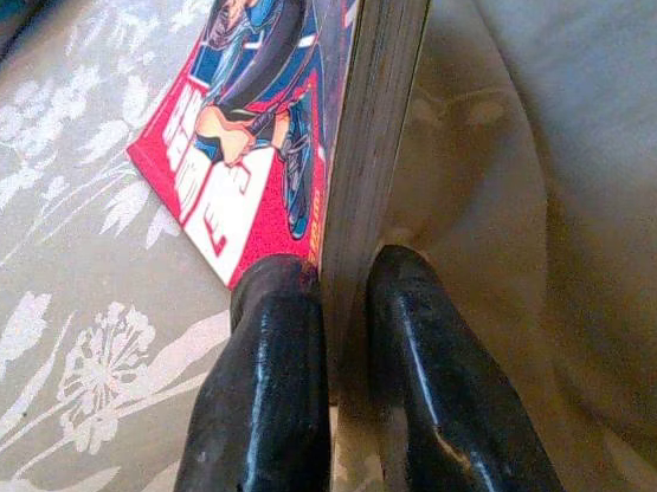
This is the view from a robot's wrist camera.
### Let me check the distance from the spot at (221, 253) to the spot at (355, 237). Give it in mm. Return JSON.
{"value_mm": 93}

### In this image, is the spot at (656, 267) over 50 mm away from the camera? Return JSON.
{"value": true}

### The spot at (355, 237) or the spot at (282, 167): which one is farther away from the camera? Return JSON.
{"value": "spot at (282, 167)"}

